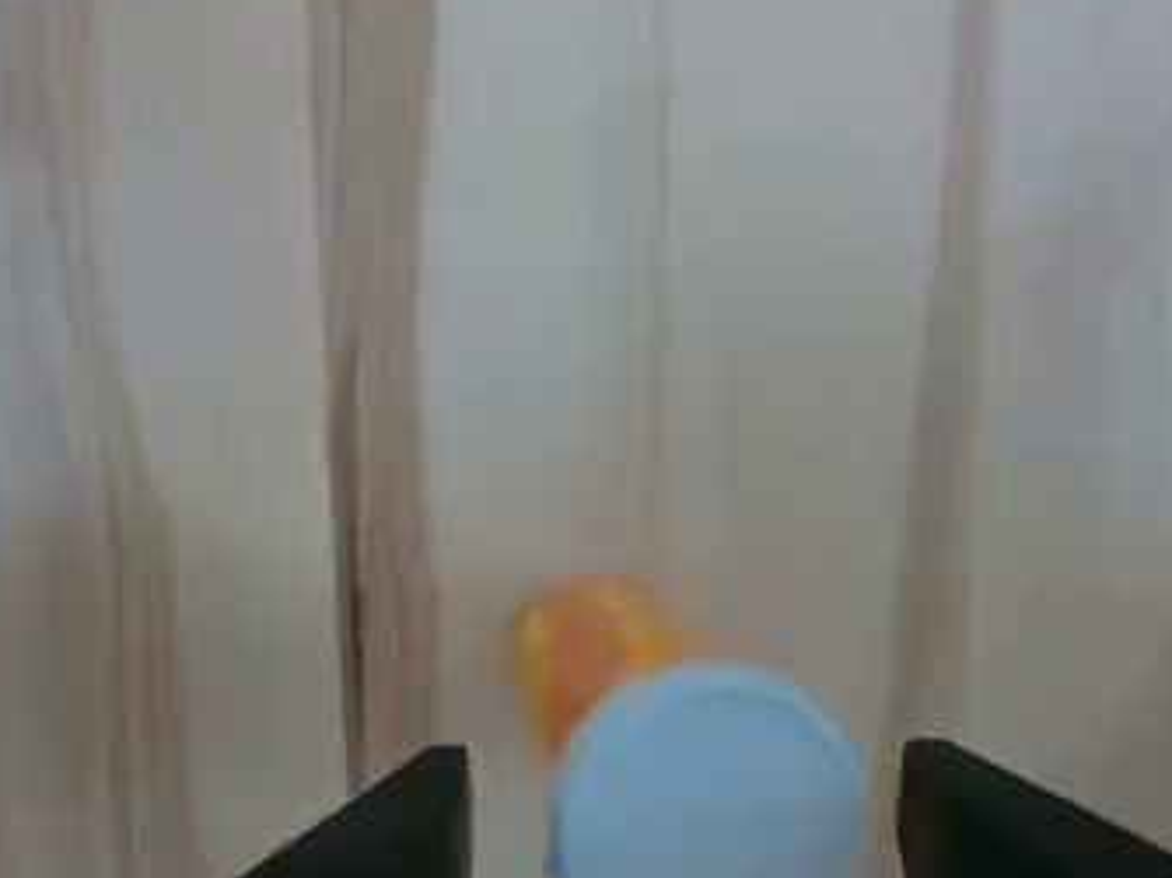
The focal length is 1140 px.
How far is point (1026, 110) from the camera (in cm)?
15.5
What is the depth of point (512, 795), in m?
0.156
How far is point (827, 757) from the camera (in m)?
0.097
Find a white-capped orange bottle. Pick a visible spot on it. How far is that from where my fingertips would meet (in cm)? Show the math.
Where the fingertips would meet: pixel (687, 796), depth: about 11.0 cm
White-capped orange bottle: pixel (683, 799), depth: about 9.5 cm
Forward = object depth - fingertip depth = 9.5 - 11.0 = -1.5 cm
Right of the fingertips: about -0.2 cm
Down from the fingertips: about -0.2 cm
Straight-line distance = sqrt(forward^2 + right^2 + down^2) = sqrt((-1.5)^2 + (-0.2)^2 + (-0.2)^2) = 1.5 cm
